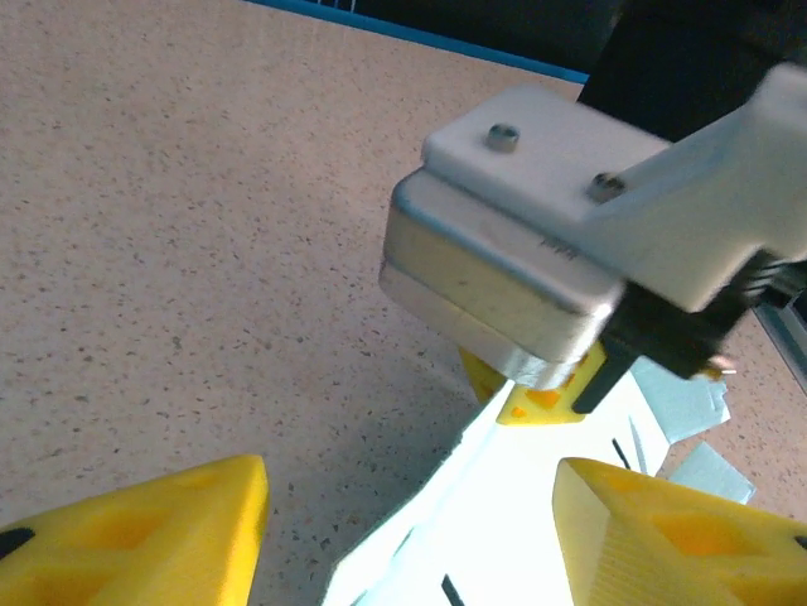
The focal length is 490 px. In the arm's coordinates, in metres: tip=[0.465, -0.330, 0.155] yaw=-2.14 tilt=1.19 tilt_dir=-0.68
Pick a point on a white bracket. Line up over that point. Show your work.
White bracket: pixel (657, 216)
Going straight down, the gripper lands at: (326, 601)
Error right in the picture ≈ 0.021 m
Error up in the picture ≈ 0.018 m
Picture right, in the arm's axes = (cos(yaw), sin(yaw)) = (cos(-2.14), sin(-2.14)) = (-0.539, -0.842)
Picture up, in the arm's axes = (-sin(yaw), cos(yaw)) = (0.842, -0.539)
Move = error right × picture right + error up × picture up = 0.021 × (-0.539, -0.842) + 0.018 × (0.842, -0.539) = (0.004, -0.027) m
New position = tip + move = (0.465, -0.330) + (0.004, -0.027) = (0.469, -0.357) m
Distance to move = √(0.004² + (-0.027)²) = 0.027 m
Lined up to begin with (within 0.02 m)? 0.027 ≥ 0.02, so no
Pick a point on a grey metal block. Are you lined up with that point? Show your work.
Grey metal block: pixel (492, 273)
Going straight down, the gripper lands at: (326, 601)
Error right in the picture ≈ 0.004 m
Error up in the picture ≈ 0.020 m
Picture right, in the arm's axes = (cos(yaw), sin(yaw)) = (cos(-2.14), sin(-2.14)) = (-0.539, -0.842)
Picture up, in the arm's axes = (-sin(yaw), cos(yaw)) = (0.842, -0.539)
Move = error right × picture right + error up × picture up = 0.004 × (-0.539, -0.842) + 0.020 × (0.842, -0.539) = (0.015, -0.014) m
New position = tip + move = (0.465, -0.330) + (0.015, -0.014) = (0.480, -0.344) m
Distance to move = √(0.015² + (-0.014)²) = 0.021 m
Lined up (within 0.02 m)? 0.021 ≥ 0.02, so no
